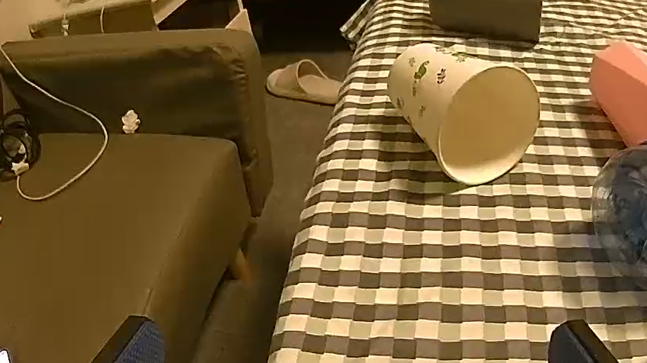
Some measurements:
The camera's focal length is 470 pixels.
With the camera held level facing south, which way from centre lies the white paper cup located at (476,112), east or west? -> West.
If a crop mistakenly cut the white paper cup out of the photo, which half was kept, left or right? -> Left.
